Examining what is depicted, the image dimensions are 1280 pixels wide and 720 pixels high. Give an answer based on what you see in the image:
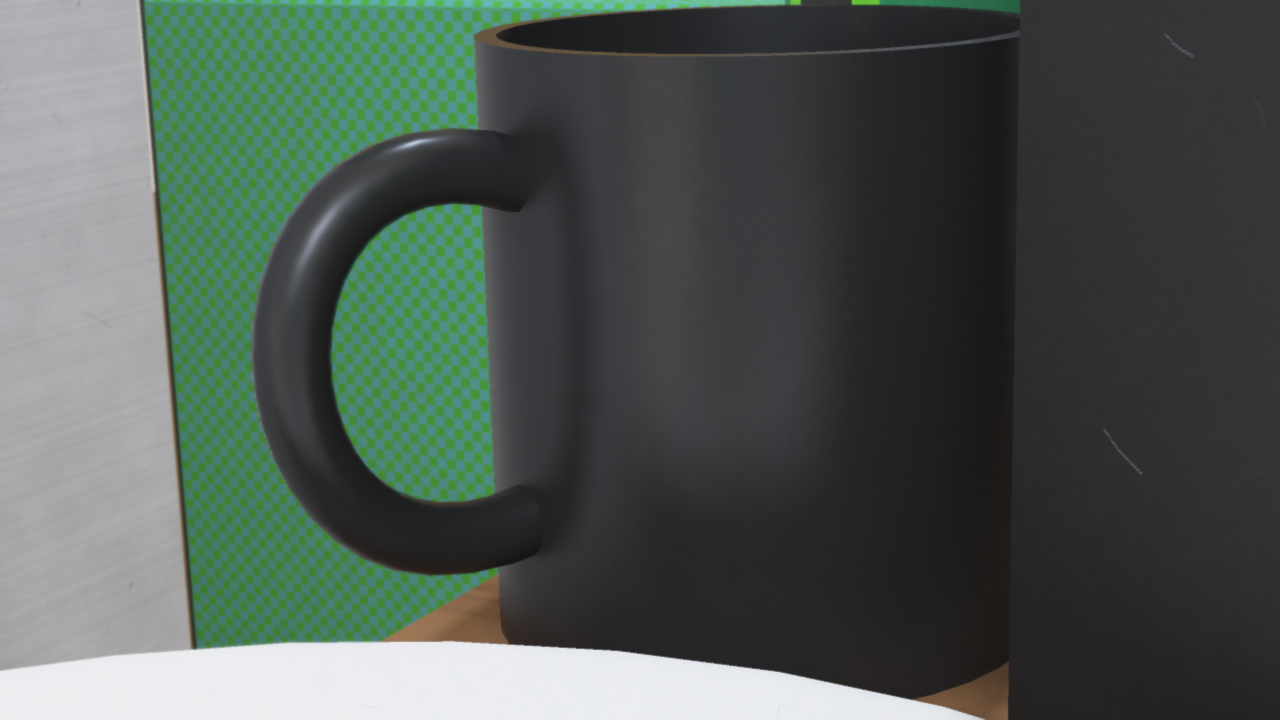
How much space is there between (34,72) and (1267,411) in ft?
1.799

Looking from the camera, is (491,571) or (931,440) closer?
(931,440)

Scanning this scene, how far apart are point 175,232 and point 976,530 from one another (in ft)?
4.721

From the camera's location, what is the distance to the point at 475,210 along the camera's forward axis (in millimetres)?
1507

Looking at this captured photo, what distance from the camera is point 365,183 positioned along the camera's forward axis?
0.852 feet

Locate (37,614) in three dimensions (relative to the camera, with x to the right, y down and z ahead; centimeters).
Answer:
(-20.3, 8.6, 70.4)

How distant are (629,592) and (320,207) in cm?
6.4

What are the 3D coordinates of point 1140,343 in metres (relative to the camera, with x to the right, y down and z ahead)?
(0.053, -0.002, 0.220)

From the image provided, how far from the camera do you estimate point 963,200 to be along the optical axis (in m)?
0.264

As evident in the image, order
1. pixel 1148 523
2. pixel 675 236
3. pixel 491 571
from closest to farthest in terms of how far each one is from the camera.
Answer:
pixel 1148 523 < pixel 675 236 < pixel 491 571

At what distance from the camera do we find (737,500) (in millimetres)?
265

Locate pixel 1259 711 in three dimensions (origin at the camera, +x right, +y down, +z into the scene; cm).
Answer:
(6.3, 3.6, 21.3)

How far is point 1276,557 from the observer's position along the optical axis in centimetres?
20.8

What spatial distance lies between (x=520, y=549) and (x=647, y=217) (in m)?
0.051

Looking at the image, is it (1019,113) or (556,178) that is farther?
(556,178)

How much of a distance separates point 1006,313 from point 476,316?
4.151 ft

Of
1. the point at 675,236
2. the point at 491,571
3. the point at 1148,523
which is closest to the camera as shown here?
the point at 1148,523

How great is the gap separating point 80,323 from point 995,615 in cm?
49.0

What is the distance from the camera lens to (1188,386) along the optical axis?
215 mm

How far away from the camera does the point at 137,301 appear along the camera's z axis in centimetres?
73.2

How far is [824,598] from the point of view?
0.268 meters

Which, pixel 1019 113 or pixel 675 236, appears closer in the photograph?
pixel 1019 113

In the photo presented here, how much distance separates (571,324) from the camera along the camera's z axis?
10.61 inches
